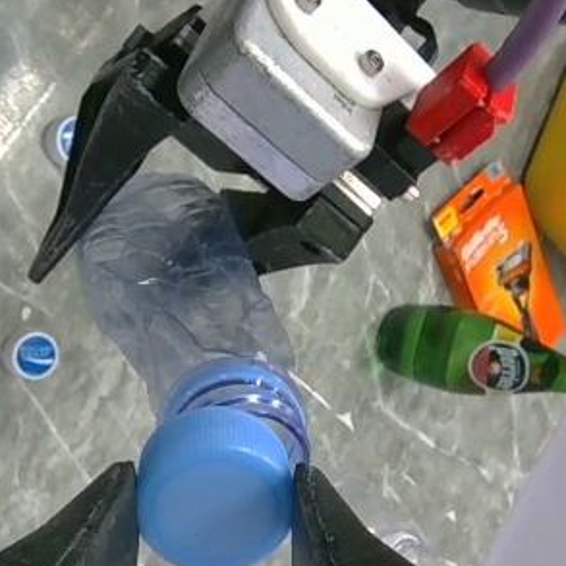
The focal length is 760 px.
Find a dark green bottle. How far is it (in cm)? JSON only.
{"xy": [451, 350], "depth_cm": 58.4}
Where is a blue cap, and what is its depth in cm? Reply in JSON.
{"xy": [215, 489], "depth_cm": 14.1}
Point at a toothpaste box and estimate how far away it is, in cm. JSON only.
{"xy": [485, 248], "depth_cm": 67.2}
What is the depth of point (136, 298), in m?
0.235
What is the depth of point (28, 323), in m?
0.468
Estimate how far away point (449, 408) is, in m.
0.727
